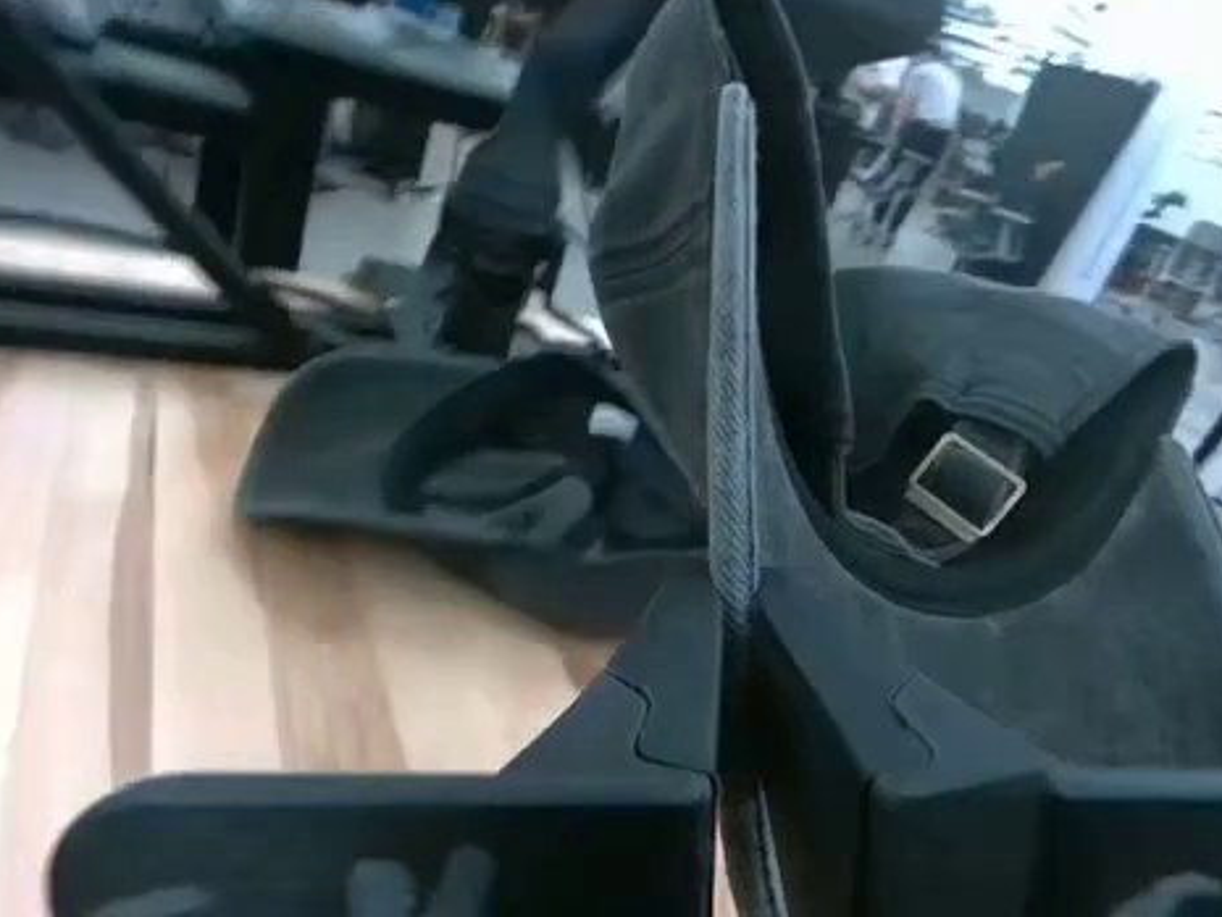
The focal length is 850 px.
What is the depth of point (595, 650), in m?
0.441
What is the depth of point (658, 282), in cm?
13.4
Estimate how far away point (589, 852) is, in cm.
3.6
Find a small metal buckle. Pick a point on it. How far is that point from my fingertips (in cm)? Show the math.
Where the fingertips would meet: pixel (731, 593), depth ≈ 10.9 cm
Small metal buckle: pixel (971, 532), depth ≈ 16.6 cm
Ahead = object depth - fingertip depth = 16.6 - 10.9 = 5.7 cm
Right of the fingertips ≈ 5.3 cm
Down from the fingertips ≈ -0.2 cm
Distance = √(ahead² + right² + down²) = √(5.7² + 5.3² + (-0.2)²) = 7.8 cm
